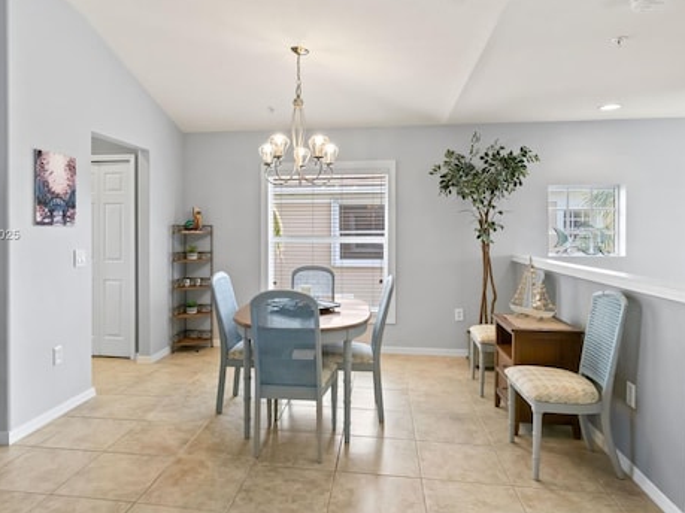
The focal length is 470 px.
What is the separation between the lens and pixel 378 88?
164 inches

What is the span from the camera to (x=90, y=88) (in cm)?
340

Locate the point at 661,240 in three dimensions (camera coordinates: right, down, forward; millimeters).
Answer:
(3119, -165, 4876)

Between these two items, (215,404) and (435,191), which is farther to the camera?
(435,191)

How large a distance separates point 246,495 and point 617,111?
4494 mm

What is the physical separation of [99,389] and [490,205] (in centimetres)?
382

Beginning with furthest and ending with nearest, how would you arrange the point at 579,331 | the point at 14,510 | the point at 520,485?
the point at 579,331, the point at 520,485, the point at 14,510

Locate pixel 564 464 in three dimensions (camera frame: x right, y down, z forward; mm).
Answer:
(1221, 1148, 2763)

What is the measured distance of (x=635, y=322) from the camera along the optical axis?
2609 millimetres

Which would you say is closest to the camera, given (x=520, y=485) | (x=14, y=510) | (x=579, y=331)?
(x=14, y=510)

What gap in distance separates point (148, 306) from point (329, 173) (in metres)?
2.32

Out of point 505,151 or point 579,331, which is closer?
point 579,331

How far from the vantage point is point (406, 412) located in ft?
11.3

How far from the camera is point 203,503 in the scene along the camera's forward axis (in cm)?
224

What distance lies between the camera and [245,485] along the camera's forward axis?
7.93ft

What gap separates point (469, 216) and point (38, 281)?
391 cm

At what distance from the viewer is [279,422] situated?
324 cm

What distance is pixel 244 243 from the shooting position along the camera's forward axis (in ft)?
16.9

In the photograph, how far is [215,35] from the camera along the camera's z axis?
3.39 m

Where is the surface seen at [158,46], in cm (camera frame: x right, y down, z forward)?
(-148, -169, 361)

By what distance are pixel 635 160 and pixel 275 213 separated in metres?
3.70

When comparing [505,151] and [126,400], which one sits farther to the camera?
[505,151]

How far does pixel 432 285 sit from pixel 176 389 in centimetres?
271
